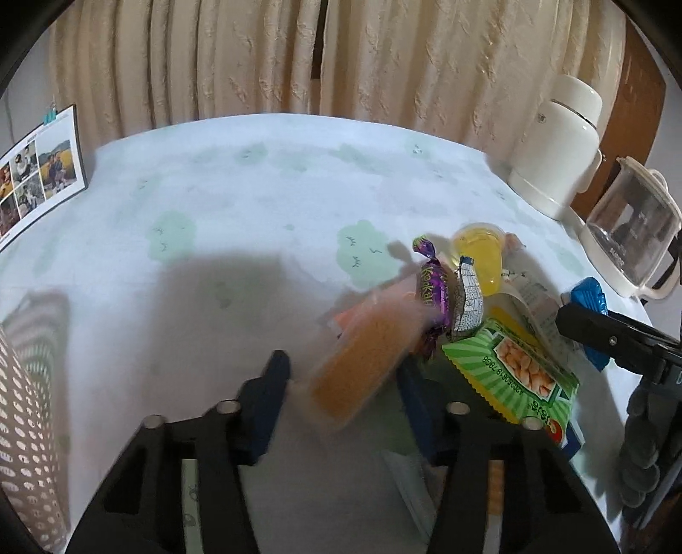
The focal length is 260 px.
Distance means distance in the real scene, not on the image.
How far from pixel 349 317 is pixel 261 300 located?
0.05 meters

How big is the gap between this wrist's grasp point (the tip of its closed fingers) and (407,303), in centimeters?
4.4

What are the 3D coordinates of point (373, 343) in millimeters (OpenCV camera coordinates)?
(14, 25, 116)

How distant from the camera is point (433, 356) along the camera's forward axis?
0.14 meters

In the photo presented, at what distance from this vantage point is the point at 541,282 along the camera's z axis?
201 millimetres

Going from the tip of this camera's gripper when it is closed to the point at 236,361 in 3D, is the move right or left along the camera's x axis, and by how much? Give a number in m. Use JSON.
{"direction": "left", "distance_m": 0.054}

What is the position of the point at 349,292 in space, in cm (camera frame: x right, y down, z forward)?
(0.5, 0.3, 16.3)

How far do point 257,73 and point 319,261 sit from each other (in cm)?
73.0

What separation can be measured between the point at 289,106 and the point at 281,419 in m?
0.79

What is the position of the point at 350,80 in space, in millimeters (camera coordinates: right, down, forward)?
(24, -591, 573)

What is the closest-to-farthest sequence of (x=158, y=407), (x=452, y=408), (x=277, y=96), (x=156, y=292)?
(x=452, y=408)
(x=158, y=407)
(x=156, y=292)
(x=277, y=96)

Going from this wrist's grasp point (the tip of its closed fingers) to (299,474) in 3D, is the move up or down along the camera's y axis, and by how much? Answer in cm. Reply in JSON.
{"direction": "down", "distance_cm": 4.6}

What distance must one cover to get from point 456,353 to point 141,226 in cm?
25.8

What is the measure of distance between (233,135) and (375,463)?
15.43 inches

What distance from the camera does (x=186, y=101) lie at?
0.52 meters

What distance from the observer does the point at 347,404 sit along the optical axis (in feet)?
0.33

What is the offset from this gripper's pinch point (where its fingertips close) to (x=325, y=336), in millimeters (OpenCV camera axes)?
(-9, -9, 10)

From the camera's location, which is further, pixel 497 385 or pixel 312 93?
pixel 312 93

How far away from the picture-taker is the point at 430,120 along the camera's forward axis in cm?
70.3

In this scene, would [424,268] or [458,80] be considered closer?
[424,268]

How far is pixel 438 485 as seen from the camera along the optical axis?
3.15 inches

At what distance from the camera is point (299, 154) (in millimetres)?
288

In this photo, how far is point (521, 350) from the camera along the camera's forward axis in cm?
12.4

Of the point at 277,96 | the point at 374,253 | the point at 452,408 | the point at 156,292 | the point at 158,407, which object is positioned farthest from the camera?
the point at 277,96

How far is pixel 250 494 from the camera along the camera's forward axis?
0.08m

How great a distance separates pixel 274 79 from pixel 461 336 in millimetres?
778

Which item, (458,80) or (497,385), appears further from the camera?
(458,80)
